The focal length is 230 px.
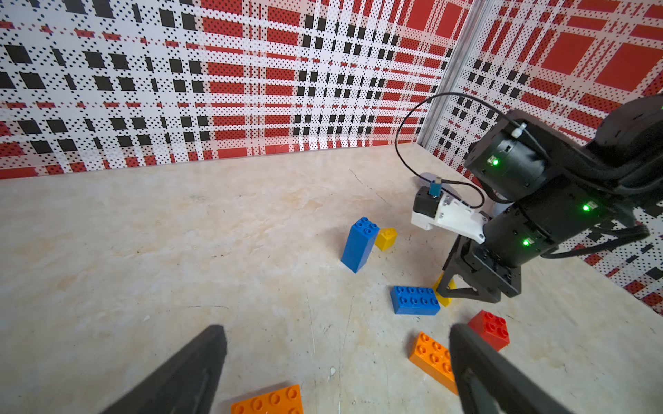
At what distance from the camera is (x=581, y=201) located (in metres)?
0.210

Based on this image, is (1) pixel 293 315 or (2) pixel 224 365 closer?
(2) pixel 224 365

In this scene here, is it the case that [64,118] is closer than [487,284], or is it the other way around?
[487,284]

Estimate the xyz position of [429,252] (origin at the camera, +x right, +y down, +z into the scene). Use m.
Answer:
(0.179, 0.084, 0.441)

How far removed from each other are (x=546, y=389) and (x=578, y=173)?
271mm

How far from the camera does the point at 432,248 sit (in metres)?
0.450

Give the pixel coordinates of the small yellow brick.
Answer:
(445,303)

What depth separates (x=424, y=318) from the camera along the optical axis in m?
0.336

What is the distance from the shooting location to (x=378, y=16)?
0.558m

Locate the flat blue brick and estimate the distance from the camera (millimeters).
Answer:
[414,300], 332 millimeters

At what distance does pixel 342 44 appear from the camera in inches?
22.00

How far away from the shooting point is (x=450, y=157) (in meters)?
0.838

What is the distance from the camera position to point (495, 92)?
0.688 metres

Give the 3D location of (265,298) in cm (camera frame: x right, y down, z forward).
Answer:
(-9.3, 11.8, 31.1)

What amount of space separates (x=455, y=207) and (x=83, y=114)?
0.617 metres

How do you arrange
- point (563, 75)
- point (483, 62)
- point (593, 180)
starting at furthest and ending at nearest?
point (483, 62), point (563, 75), point (593, 180)

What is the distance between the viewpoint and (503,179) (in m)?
0.230

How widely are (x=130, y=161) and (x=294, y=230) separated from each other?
0.376m

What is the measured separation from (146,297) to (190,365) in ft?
0.927
